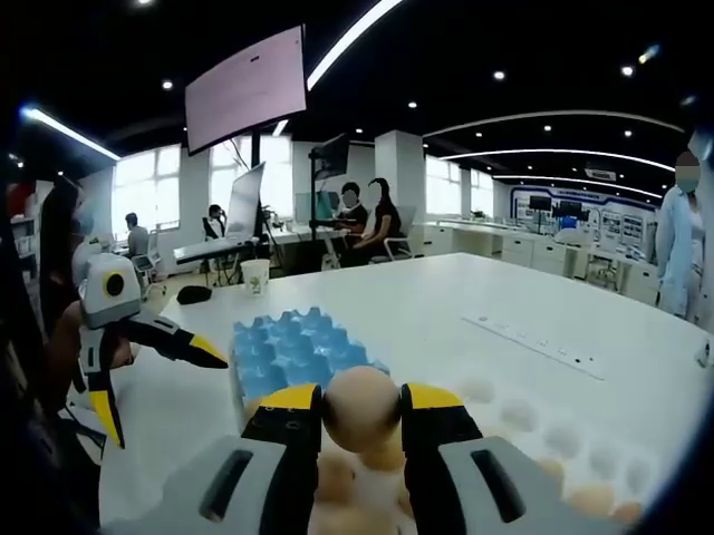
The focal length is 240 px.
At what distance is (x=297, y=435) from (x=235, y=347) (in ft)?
0.79

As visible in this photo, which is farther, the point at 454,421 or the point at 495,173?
the point at 495,173

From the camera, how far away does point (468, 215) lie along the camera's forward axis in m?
5.76

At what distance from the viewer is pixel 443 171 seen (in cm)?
542.1

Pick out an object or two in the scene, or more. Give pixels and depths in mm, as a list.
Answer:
- smooth tan egg (360,407): 95 mm
- white tray (526,429): 125 mm

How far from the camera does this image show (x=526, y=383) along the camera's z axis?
8.41 inches

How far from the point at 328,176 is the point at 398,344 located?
68.86 inches

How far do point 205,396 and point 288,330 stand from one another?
150 mm

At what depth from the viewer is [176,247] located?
11.545ft

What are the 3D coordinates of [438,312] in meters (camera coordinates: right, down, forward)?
(0.154, 0.072, 0.442)

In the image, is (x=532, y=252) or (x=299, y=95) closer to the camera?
(x=299, y=95)

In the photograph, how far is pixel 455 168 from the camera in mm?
5553

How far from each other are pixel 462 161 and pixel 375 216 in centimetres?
465.6

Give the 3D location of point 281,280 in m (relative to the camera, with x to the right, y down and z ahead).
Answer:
(-0.229, 0.012, 0.658)

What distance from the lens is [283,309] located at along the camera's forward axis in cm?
45.7

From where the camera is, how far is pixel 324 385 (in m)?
0.21

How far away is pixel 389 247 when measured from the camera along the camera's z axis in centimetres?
223.5

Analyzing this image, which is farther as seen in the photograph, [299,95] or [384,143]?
[384,143]
